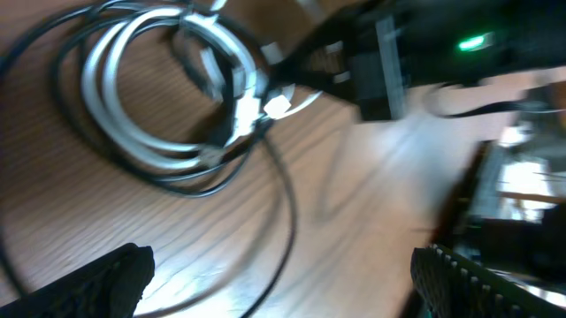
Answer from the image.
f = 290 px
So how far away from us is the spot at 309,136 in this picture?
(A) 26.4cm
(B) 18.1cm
(A)
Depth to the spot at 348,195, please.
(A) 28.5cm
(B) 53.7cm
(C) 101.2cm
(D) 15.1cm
(A)
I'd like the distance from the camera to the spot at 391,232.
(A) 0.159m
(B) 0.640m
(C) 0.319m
(C)
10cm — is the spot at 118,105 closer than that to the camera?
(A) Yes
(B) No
(B)
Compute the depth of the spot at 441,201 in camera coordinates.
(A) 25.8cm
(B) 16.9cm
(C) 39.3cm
(C)
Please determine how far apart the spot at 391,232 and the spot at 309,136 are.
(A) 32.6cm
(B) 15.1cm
(B)
